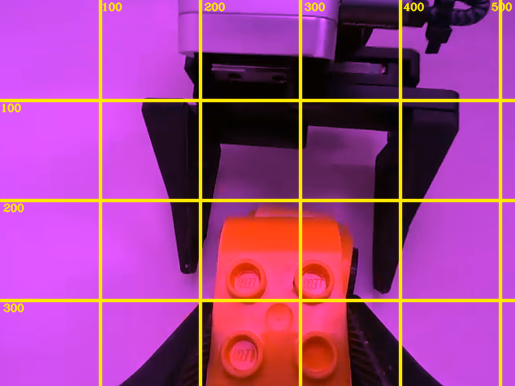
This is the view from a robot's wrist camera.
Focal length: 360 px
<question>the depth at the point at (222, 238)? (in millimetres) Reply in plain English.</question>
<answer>95 mm.</answer>
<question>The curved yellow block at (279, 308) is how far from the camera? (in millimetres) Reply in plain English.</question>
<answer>About 84 mm.</answer>
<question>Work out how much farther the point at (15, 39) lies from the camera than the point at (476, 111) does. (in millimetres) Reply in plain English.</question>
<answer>by 105 mm</answer>
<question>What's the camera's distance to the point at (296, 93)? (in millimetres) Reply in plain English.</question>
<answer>About 142 mm from the camera.</answer>
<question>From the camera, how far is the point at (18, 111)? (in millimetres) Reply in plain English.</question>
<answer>The point at (18, 111) sits about 275 mm away.</answer>
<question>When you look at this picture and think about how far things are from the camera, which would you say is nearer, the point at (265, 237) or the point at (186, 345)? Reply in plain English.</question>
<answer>The point at (186, 345), it seems.</answer>
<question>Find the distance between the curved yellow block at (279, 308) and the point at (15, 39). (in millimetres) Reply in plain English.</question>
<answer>The distance is about 381 mm.</answer>
